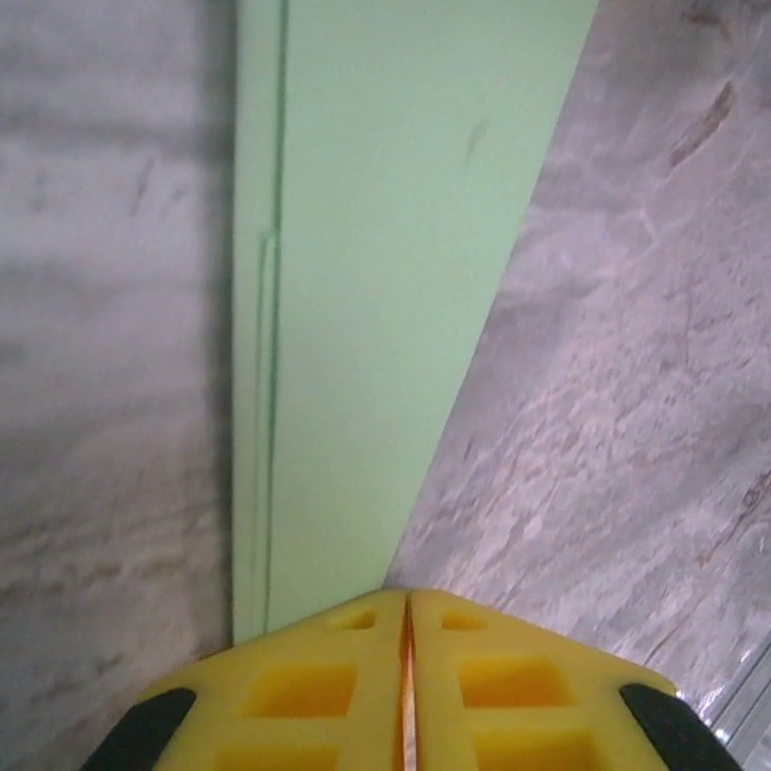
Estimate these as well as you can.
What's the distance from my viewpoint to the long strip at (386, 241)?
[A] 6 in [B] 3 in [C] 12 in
B

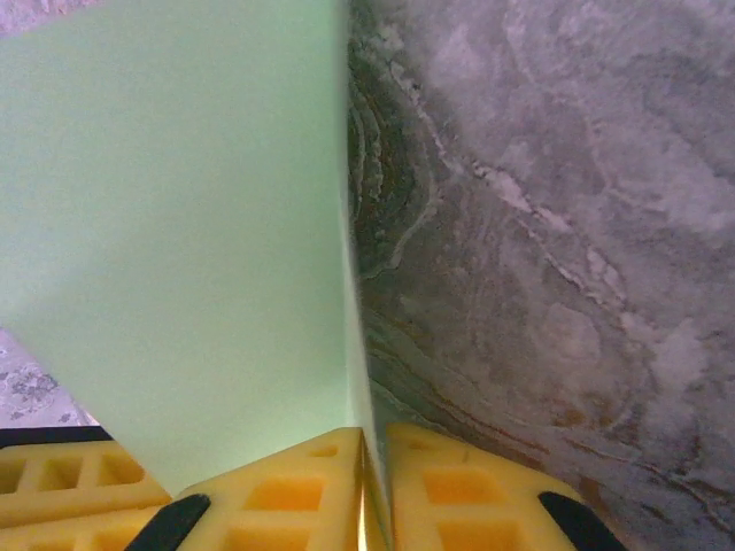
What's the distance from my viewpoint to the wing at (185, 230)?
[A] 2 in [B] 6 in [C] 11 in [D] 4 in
D

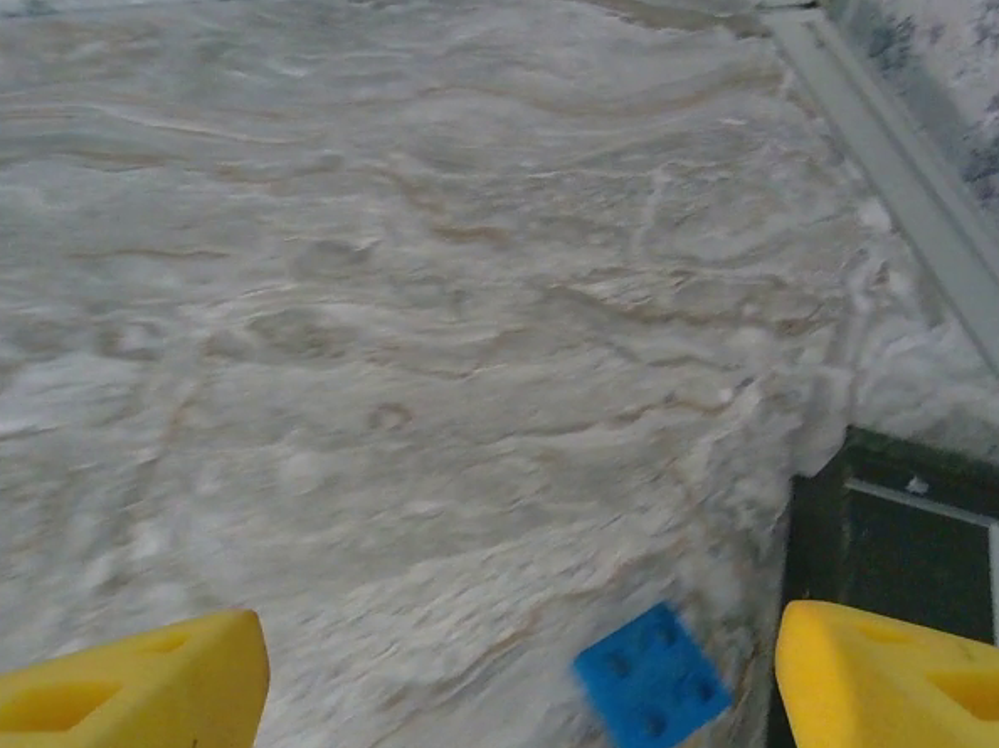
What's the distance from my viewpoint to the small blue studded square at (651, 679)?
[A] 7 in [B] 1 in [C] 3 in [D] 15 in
A

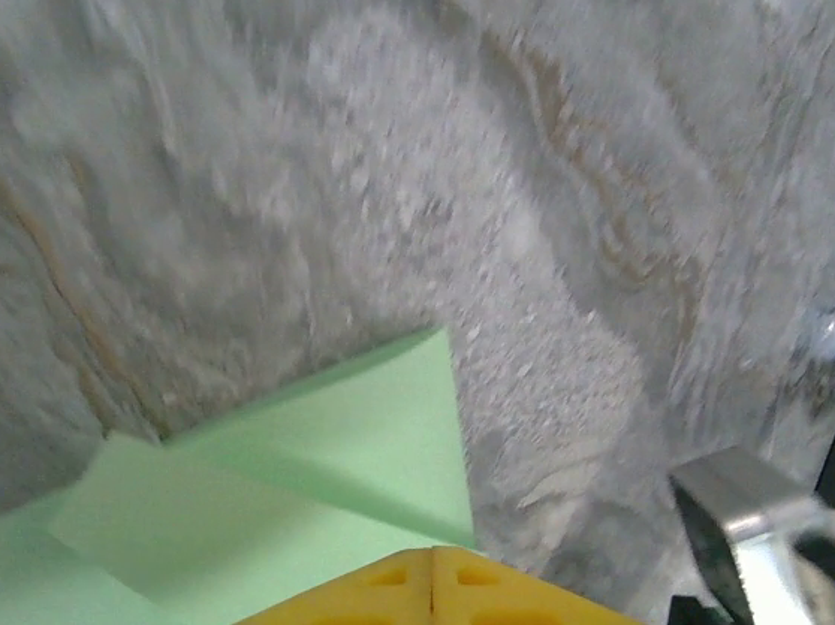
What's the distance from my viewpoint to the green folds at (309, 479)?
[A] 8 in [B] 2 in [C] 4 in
C

